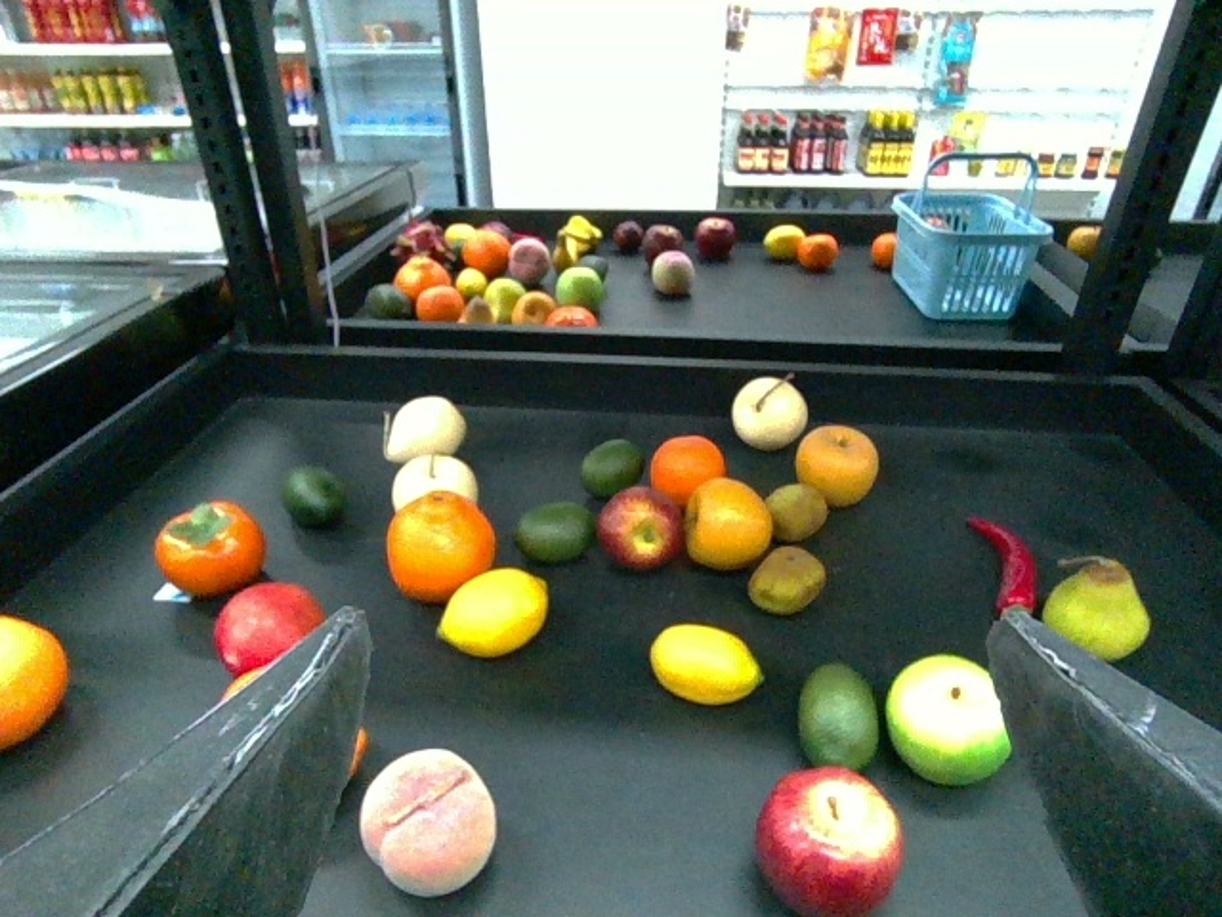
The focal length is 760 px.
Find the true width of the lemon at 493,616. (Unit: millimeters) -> 76 millimeters
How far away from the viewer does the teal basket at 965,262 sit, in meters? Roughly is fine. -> 1.27 meters
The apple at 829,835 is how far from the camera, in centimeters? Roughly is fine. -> 42 centimeters
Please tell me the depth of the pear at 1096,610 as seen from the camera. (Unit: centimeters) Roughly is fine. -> 59 centimeters
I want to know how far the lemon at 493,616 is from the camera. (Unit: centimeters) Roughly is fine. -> 61 centimeters
